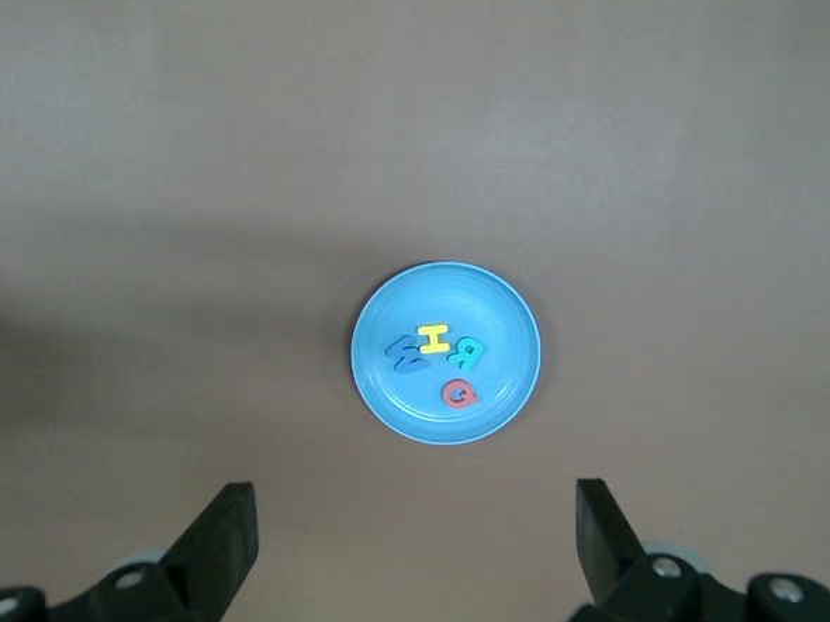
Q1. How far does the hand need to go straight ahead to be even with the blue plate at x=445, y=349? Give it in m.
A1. 0.409 m.

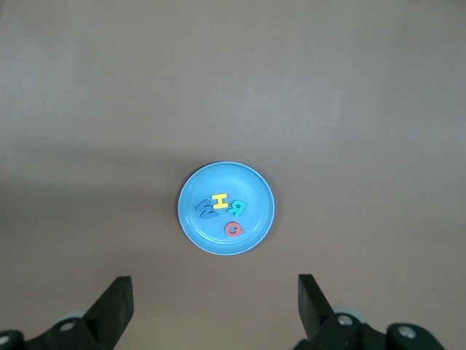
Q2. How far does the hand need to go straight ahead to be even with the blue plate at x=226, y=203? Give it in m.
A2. 0.420 m.

